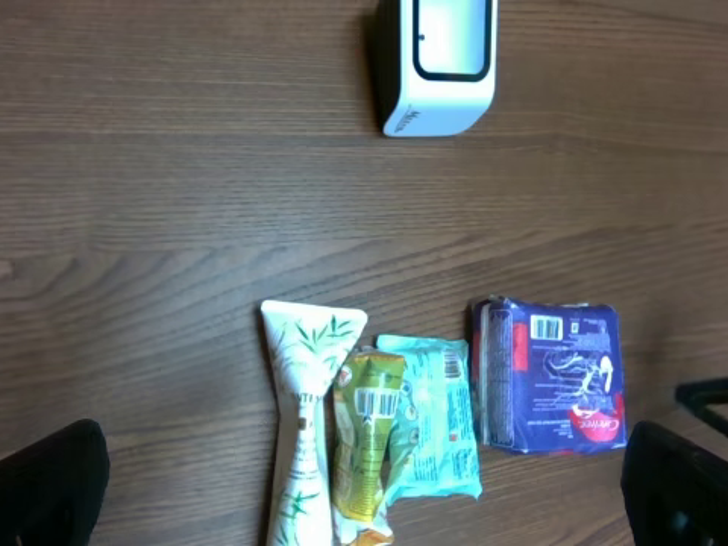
<question>Is pixel [106, 235] more distant from the camera than 24 centimeters? True or false?</question>
<answer>true</answer>
<question>Pixel [84, 203] or pixel [563, 207], which one's closer?</question>
<answer>pixel [84, 203]</answer>
<question>If you stretched a string from pixel [84, 203] straight to pixel [436, 129], how long would it be (centimeters)?</question>
<answer>29.0</answer>
<question>Compute the depth of pixel [649, 123] in camera coordinates. [centimeters]</question>
<answer>57.0</answer>
<question>What is the depth value of pixel [38, 472] (centimeters)?</question>
<answer>7.5</answer>
<question>Which has the lower depth value, pixel [436, 129] or pixel [696, 246]?</question>
<answer>pixel [436, 129]</answer>
